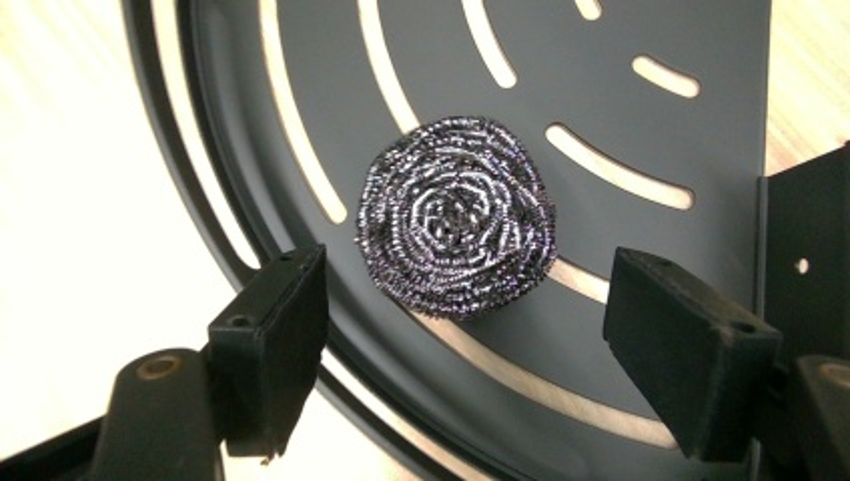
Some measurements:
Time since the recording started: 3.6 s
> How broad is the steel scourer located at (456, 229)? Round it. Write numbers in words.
Five centimetres.
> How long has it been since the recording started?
3.6 seconds
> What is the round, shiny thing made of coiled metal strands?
It is a metal scourer, the kind used for scrubbing.
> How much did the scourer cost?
The photo can't show what the scourer cost.
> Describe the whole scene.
A round metal scourer rests on a dark grey, curved surface with long slots cut through it. Two black gripper fingers reach in from the lower left and lower right, and a pale surface shows underneath and around the edges.
